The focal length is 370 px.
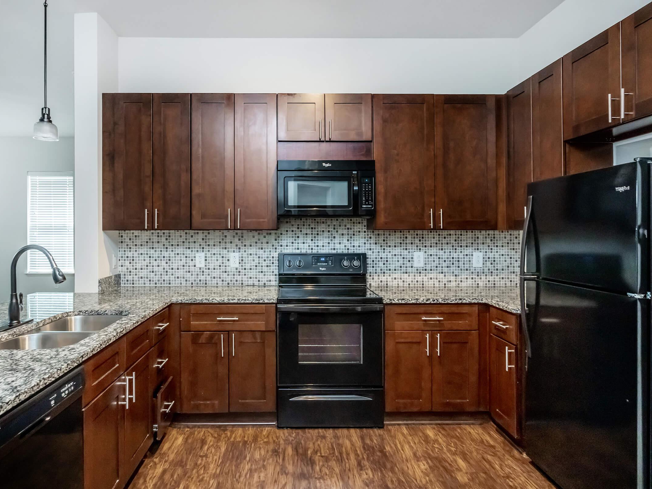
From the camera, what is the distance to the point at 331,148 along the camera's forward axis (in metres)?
2.78

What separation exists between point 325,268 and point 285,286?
1.15 ft

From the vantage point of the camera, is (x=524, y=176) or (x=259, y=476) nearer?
(x=259, y=476)

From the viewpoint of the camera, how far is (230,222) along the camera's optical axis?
8.99 feet

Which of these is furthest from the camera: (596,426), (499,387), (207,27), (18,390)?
(207,27)

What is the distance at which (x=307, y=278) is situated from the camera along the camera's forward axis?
3010 mm

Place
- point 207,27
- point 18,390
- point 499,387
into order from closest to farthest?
point 18,390, point 499,387, point 207,27

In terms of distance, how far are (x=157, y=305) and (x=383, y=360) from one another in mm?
1499

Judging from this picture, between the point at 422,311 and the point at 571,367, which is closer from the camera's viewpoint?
the point at 571,367

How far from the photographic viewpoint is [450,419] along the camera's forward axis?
2.61m

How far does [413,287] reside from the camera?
310 cm

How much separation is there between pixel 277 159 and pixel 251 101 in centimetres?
47

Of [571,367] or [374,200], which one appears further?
[374,200]

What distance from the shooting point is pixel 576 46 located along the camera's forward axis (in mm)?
2564

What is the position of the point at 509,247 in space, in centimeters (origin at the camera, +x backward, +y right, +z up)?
(-314, 151, -2)

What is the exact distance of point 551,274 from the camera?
1884mm

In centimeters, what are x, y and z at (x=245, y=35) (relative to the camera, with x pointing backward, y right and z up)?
(-300, -65, 170)

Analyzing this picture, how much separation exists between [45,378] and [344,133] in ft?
7.53

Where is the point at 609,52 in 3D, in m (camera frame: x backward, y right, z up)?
(-1.94, 1.43, 0.97)

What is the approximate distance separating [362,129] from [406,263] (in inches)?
44.8

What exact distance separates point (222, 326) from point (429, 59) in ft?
8.83

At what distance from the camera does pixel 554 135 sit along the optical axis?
2.33 metres

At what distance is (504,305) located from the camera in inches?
93.0
